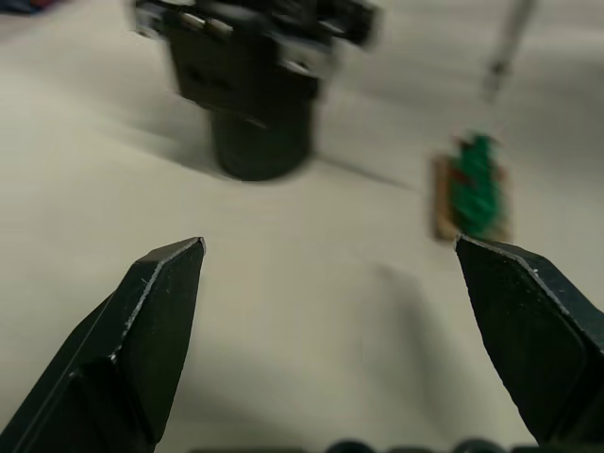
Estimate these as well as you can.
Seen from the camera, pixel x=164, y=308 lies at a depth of 7 cm.
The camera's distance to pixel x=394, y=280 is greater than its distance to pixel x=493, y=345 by 5 cm.
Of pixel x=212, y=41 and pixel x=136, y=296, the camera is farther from pixel x=212, y=41.
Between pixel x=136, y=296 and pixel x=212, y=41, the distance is 8 cm.
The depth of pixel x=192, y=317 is 9 cm.
